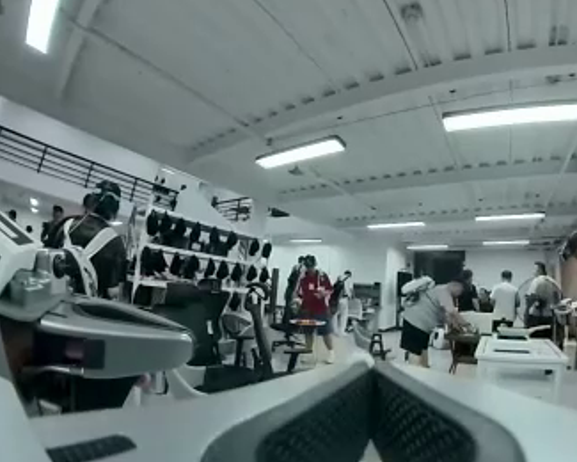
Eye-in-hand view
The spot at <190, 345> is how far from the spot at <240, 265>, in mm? 4027
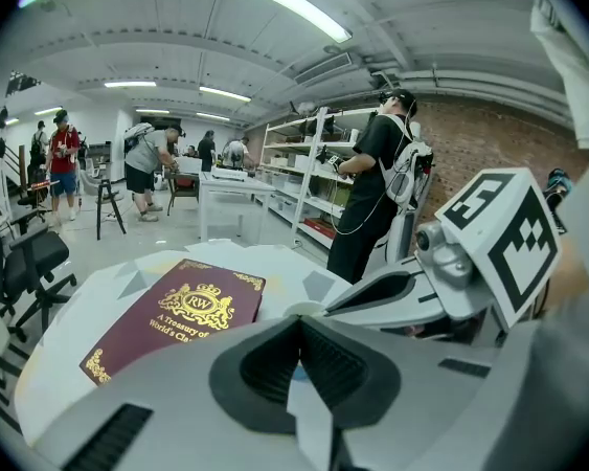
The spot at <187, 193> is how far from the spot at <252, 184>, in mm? 1824
